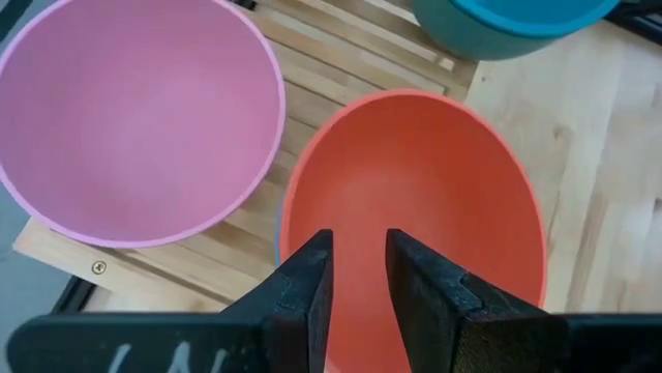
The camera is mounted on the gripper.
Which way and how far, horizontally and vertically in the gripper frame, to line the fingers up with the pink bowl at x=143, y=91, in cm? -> left: 13.9, up: 4.1
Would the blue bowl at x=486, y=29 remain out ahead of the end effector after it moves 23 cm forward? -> No.
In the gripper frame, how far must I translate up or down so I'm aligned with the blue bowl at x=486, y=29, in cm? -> up: 7.9
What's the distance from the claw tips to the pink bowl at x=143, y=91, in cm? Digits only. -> 19.9
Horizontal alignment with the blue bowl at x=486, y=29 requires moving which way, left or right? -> right
